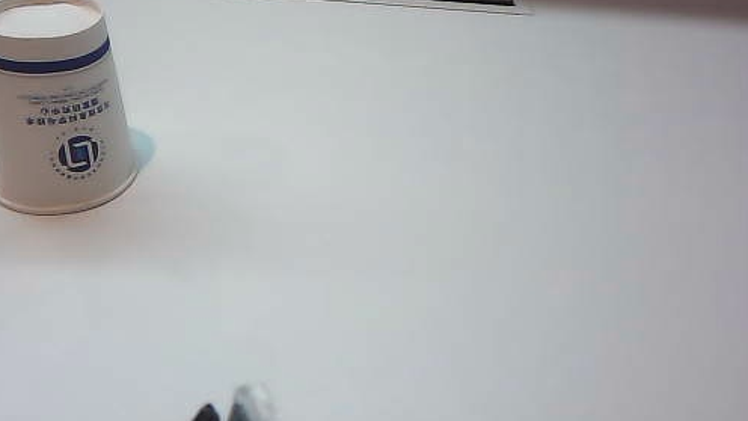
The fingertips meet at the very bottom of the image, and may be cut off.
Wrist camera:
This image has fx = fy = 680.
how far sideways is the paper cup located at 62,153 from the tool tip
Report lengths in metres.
0.100 left
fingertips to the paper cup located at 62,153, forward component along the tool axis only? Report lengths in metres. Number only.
0.203
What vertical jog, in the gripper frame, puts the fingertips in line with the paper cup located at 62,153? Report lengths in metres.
0.085 down
